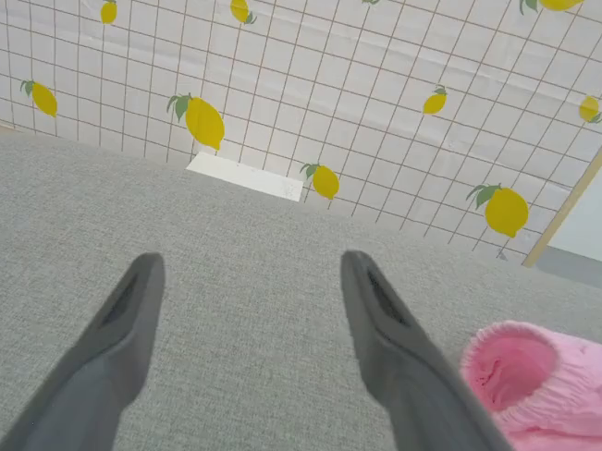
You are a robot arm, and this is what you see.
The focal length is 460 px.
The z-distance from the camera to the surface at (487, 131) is 33 inches.
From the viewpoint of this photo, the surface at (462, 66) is 31 inches away.
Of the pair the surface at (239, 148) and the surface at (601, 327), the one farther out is the surface at (239, 148).
